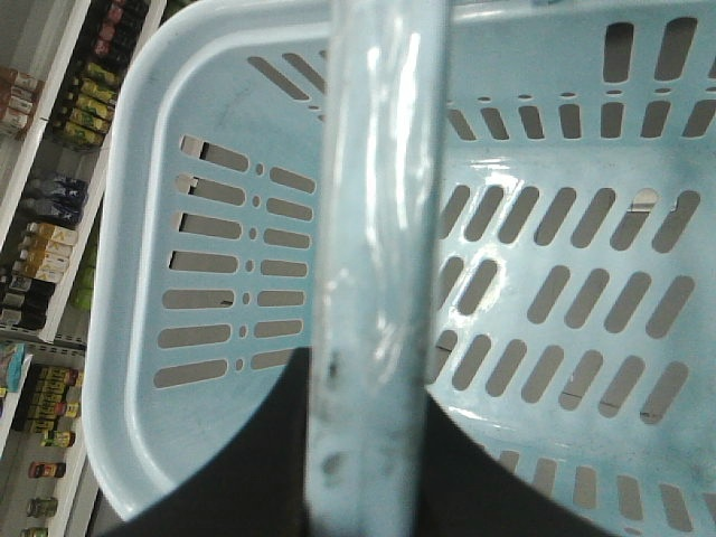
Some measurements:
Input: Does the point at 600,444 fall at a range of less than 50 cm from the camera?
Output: yes
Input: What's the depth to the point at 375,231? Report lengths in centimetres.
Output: 8.0 cm
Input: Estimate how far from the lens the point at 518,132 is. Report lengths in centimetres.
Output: 28.0 cm
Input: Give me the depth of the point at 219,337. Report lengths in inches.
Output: 11.0 in
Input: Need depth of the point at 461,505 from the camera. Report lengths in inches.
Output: 2.7 in
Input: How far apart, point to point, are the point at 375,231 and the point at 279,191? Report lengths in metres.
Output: 0.232 m
